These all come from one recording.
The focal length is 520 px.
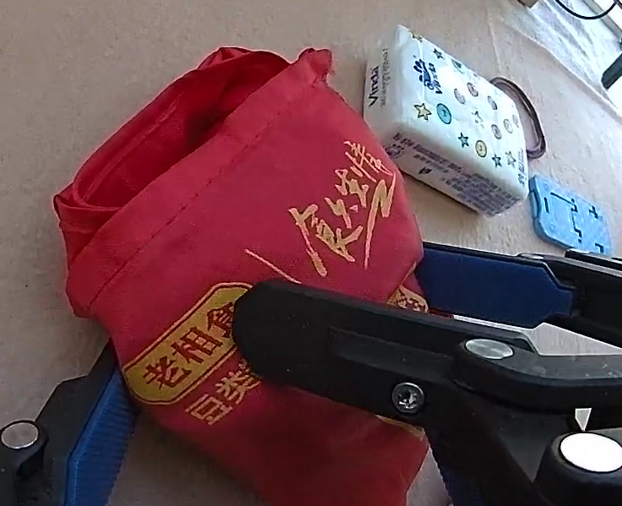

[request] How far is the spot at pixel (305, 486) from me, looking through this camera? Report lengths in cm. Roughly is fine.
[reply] 11
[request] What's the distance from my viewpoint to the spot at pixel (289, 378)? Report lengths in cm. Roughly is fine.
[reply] 9
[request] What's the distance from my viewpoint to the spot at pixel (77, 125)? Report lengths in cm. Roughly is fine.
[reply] 13
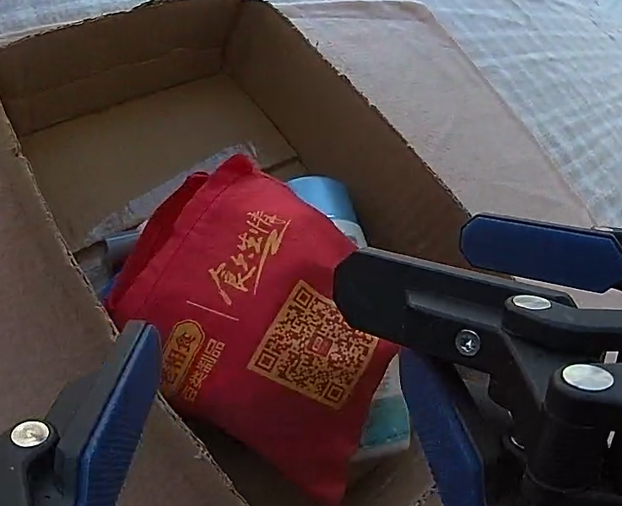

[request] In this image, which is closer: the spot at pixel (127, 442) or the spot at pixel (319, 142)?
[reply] spot at pixel (127, 442)
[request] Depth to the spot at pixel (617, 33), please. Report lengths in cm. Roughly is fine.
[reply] 80
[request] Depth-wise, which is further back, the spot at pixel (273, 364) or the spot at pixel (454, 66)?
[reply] spot at pixel (454, 66)
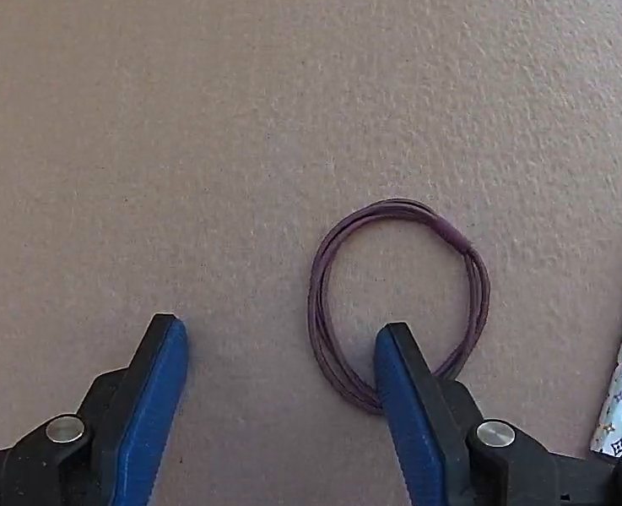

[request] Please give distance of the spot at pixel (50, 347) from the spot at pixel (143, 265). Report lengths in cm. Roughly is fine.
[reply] 3
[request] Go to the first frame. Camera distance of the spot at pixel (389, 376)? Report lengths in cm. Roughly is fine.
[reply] 8
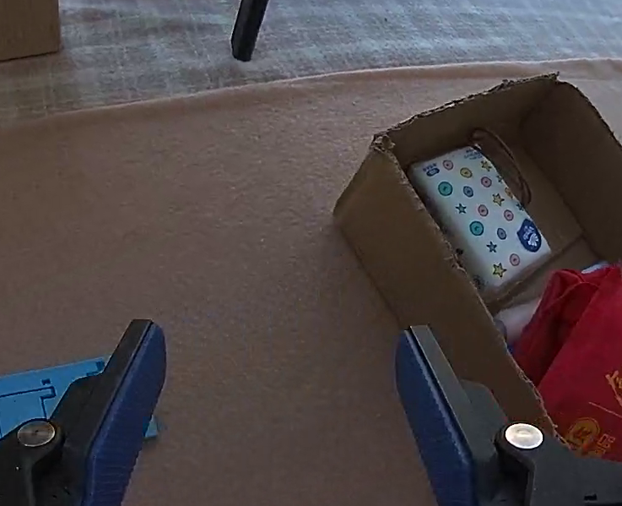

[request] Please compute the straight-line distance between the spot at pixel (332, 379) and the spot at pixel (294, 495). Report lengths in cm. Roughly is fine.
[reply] 6
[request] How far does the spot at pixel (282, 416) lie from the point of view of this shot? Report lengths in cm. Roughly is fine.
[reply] 22
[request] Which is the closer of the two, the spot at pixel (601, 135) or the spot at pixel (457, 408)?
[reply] spot at pixel (457, 408)
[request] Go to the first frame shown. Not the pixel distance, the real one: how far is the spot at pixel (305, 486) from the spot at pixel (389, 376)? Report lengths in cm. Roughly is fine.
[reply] 5
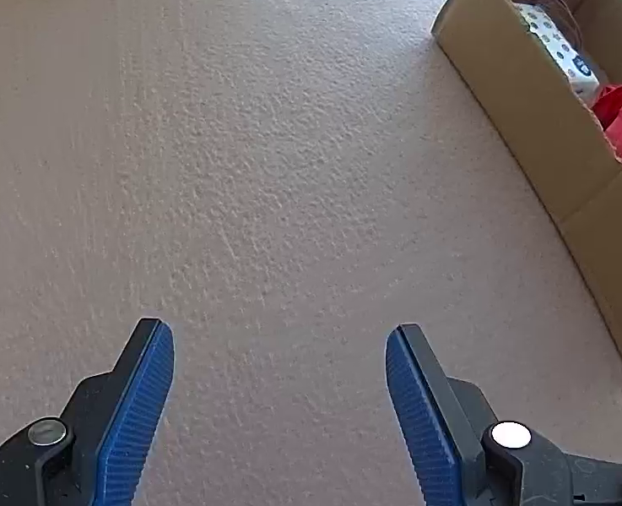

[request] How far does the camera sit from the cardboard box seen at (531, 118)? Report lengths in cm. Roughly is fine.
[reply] 26
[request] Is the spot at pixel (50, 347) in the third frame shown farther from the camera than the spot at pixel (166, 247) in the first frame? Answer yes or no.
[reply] Yes.
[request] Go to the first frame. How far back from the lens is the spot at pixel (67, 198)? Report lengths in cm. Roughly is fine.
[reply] 10
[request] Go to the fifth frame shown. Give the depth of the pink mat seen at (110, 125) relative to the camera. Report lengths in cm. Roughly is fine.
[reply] 22
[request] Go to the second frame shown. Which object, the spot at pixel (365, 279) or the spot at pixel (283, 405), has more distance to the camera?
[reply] spot at pixel (283, 405)
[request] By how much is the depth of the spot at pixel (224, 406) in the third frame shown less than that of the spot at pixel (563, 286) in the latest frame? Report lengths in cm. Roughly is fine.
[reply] 13
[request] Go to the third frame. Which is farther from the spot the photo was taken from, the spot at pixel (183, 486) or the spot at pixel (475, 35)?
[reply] spot at pixel (475, 35)
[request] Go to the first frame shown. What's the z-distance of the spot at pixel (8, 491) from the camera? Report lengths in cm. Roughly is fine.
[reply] 6
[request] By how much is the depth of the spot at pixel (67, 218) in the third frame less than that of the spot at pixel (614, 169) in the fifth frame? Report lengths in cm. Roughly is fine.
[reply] 9
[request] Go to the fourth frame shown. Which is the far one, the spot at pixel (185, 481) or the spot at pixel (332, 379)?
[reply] spot at pixel (332, 379)
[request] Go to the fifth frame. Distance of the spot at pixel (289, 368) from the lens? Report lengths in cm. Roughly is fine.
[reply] 20
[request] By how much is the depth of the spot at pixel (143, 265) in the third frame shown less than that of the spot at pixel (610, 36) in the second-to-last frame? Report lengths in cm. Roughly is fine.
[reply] 36
